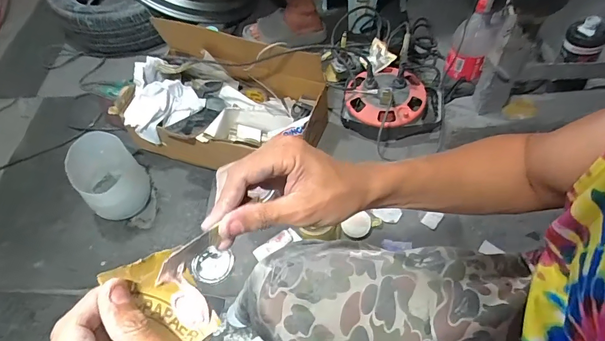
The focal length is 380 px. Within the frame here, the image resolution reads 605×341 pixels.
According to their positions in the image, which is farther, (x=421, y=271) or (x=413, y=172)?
(x=421, y=271)

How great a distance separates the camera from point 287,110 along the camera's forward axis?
0.988 meters

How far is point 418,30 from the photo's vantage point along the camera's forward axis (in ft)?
3.737

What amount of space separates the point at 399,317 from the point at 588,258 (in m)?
0.173

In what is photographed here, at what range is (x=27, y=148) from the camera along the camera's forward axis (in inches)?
44.79

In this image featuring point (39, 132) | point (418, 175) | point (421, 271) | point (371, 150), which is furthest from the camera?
point (39, 132)

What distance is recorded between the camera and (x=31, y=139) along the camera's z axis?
1137mm

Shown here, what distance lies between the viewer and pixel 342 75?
1070mm

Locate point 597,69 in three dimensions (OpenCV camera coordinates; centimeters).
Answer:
(59.9, -20.4, 76.8)

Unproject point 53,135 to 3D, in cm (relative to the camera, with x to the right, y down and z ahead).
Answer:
(-74.4, -10.4, 113.4)

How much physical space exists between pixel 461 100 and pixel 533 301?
0.641m

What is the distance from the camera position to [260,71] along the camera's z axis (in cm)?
94.8

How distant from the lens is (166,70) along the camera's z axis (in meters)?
0.984

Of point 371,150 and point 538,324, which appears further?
point 371,150

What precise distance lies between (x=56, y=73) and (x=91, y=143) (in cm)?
58.9

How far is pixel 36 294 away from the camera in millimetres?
856

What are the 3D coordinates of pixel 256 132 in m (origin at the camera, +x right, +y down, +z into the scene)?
(-0.110, -0.092, 0.918)

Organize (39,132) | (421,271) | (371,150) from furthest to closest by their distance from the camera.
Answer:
(39,132), (371,150), (421,271)

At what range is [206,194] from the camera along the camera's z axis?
969 millimetres

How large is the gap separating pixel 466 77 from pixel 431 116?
6.37 inches

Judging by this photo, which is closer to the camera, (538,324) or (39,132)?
(538,324)

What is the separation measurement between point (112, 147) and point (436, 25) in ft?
3.439

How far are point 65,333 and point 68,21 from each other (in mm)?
1324
